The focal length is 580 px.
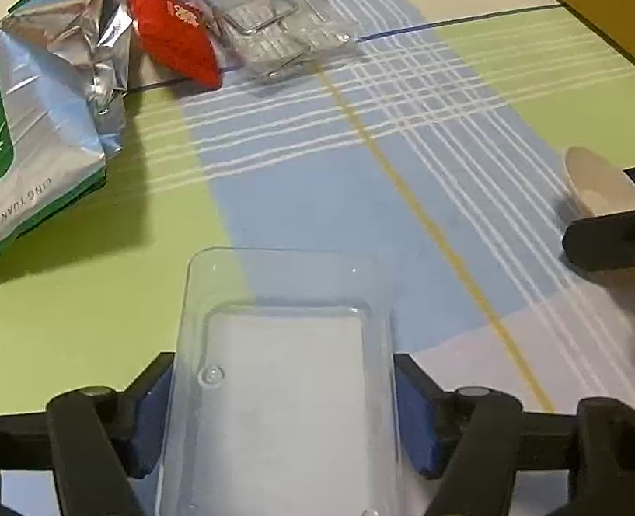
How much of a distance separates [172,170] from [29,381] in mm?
102

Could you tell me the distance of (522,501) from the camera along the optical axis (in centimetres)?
14.7

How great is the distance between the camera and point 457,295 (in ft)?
0.633

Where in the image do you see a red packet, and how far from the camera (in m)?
(173, 33), 0.248 m

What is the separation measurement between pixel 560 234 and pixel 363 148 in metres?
0.087

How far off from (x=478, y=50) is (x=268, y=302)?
190 millimetres

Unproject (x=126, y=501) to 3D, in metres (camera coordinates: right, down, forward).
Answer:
(-0.024, 0.032, 0.068)

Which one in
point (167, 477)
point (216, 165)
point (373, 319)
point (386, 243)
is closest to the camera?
point (167, 477)

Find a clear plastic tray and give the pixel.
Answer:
(282, 391)

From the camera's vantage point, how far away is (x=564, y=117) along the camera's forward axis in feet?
0.833

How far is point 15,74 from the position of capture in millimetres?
203

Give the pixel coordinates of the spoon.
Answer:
(601,189)

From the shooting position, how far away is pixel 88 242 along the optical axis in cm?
20.6

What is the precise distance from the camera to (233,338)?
17.4cm

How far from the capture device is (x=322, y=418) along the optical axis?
0.159 meters

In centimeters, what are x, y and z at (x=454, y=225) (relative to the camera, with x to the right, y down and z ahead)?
(5.1, -1.2, 21.2)

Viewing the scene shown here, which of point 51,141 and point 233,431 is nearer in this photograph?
point 233,431

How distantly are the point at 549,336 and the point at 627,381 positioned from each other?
0.032 metres

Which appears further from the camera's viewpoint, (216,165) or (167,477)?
(216,165)

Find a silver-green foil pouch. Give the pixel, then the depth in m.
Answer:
(26, 134), 0.192 m

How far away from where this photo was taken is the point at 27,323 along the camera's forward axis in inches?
7.23
